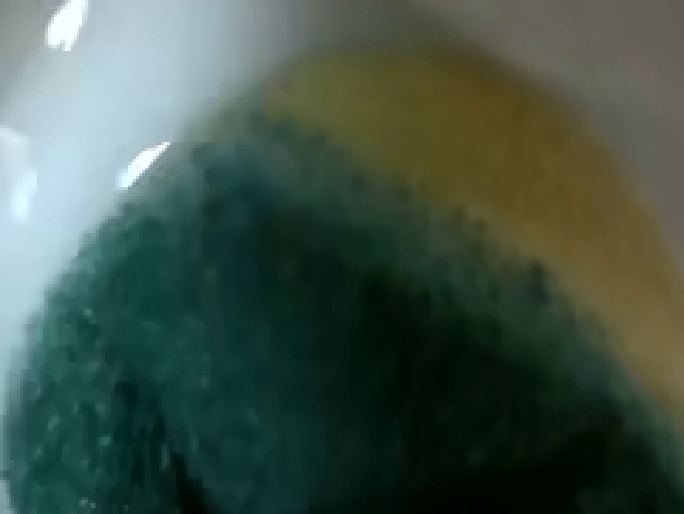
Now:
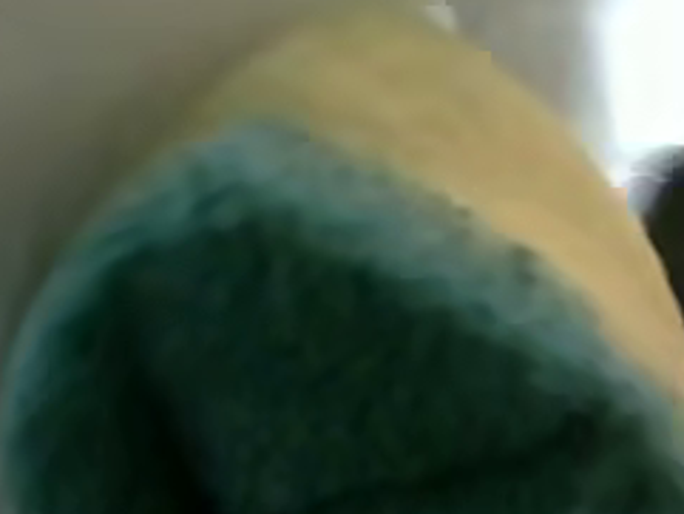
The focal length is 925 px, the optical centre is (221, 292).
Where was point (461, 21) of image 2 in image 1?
moved
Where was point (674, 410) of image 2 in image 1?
moved
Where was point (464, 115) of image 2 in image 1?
moved
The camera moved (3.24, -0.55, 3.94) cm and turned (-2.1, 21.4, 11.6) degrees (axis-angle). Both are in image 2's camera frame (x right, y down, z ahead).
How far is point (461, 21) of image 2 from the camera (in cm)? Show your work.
Same point in image 1: it moved, so can't triangulate
Depth by eye ~ 7.8 cm
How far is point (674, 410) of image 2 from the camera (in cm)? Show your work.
Same point in image 1: it moved, so can't triangulate
Depth by eye ~ 6.6 cm
